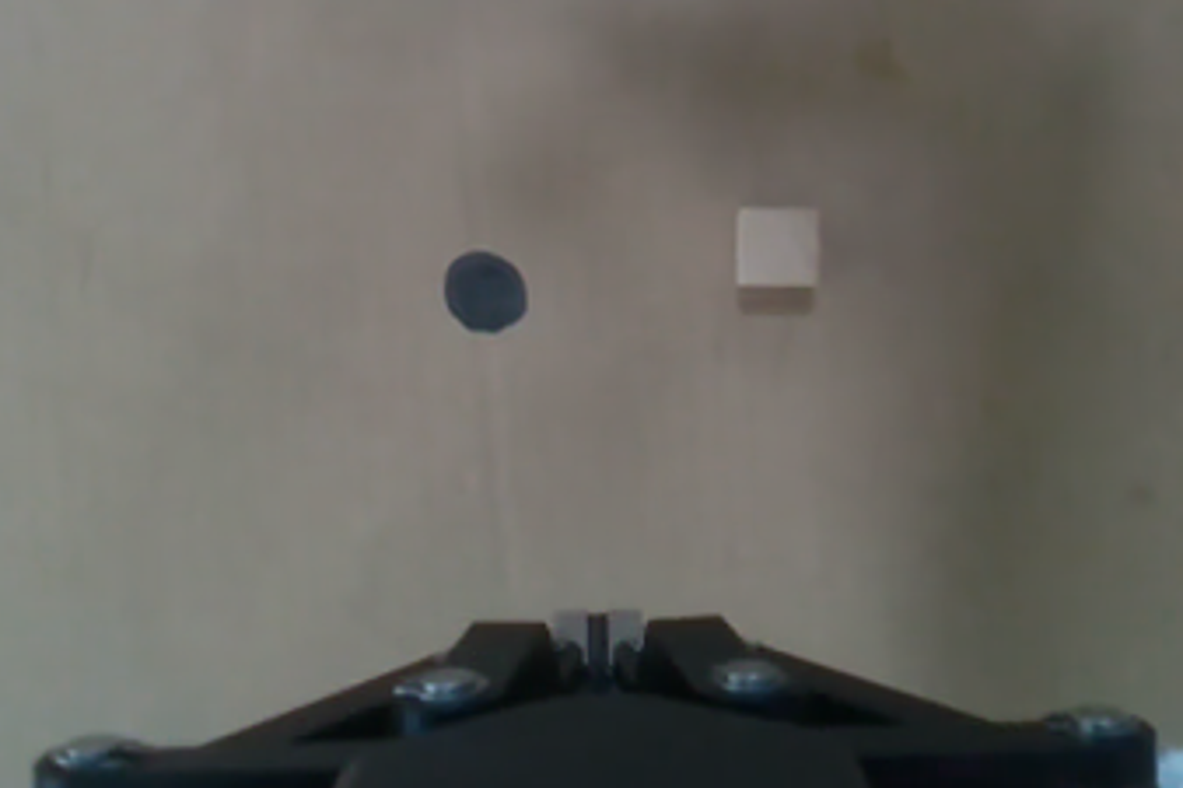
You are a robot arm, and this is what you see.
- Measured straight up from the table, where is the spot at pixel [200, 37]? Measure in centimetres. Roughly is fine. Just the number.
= 0
